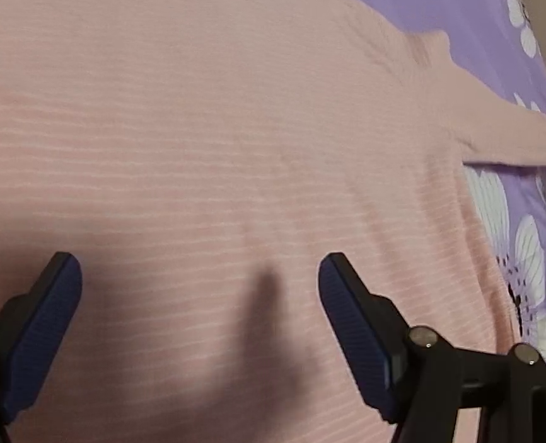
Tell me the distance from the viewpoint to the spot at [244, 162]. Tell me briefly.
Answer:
Estimated at 16.7cm.
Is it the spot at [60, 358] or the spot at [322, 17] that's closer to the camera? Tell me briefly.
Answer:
The closer one is the spot at [60, 358].
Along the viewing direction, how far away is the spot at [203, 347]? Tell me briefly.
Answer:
Its depth is about 13.0cm.
